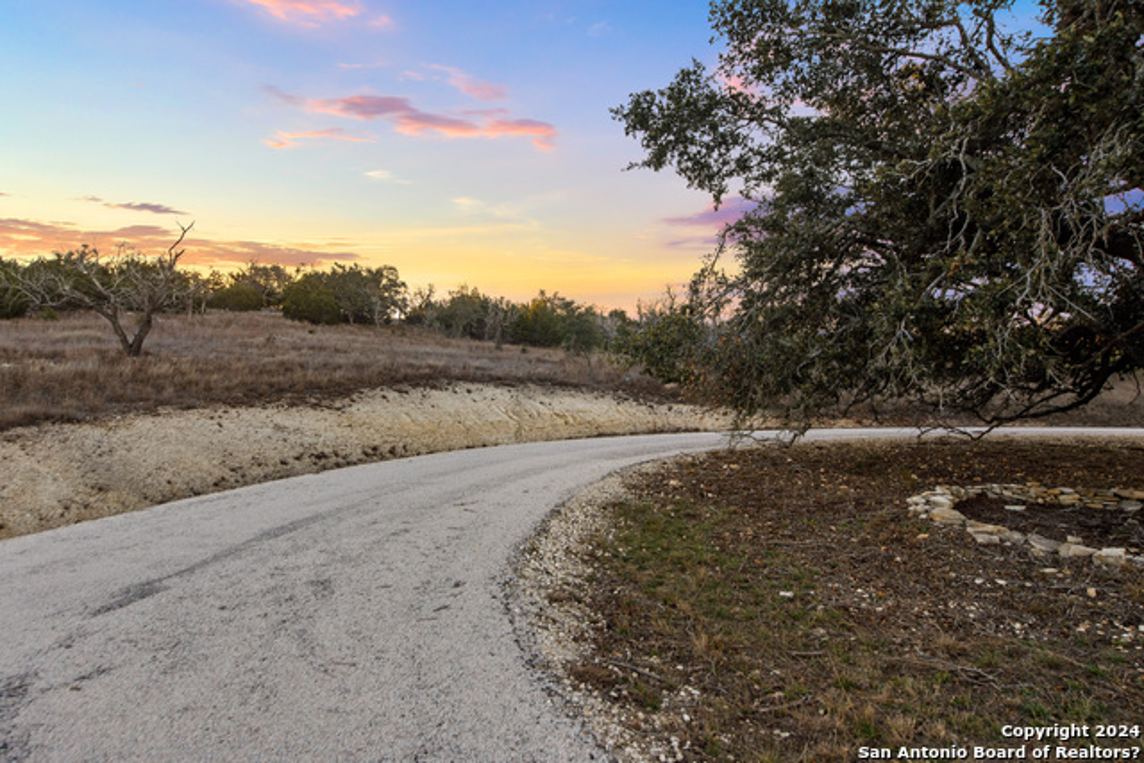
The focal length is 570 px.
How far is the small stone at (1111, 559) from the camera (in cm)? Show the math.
Edge pixels: (1092, 558), (1126, 558)
Actual size ≈ 34.9 cm
Apparent size = 1126 - 1092 = 34 px
Depth = focal length * actual size / apparent size = 570 * 34.9 / 34 = 585.1 cm
